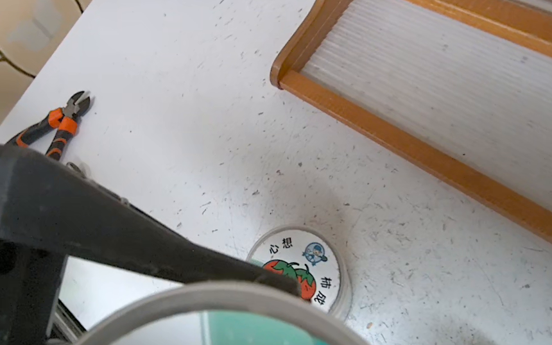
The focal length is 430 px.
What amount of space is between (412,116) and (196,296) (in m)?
0.420

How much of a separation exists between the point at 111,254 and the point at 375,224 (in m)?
0.355

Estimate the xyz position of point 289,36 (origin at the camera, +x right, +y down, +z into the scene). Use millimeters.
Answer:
(12, -146, 533)

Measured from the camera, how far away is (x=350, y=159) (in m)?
0.463

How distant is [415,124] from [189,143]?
245 millimetres

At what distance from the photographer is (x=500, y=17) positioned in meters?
0.306

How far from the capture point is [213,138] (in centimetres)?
50.7

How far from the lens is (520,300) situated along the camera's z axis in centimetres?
38.3

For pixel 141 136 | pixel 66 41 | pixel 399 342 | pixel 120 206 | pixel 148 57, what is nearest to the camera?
pixel 120 206

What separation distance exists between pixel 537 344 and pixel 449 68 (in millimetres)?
251

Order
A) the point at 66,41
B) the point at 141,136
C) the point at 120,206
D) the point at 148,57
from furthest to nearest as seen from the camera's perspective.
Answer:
the point at 66,41 → the point at 148,57 → the point at 141,136 → the point at 120,206

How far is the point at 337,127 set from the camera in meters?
0.479

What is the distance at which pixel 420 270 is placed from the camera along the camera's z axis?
40.7 cm

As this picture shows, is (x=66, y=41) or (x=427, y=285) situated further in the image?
(x=66, y=41)

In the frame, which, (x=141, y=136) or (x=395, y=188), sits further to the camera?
(x=141, y=136)

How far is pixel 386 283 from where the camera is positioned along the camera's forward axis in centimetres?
40.9

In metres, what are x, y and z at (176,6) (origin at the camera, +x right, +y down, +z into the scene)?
(-0.138, -0.207, 0.594)

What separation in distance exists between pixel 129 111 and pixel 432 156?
1.183 ft

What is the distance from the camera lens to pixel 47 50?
2.191ft

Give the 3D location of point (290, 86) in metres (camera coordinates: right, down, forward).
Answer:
(0.012, -0.084, 0.484)

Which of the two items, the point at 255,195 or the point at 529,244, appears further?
the point at 255,195

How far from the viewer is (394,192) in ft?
1.442

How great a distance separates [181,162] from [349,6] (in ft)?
0.828
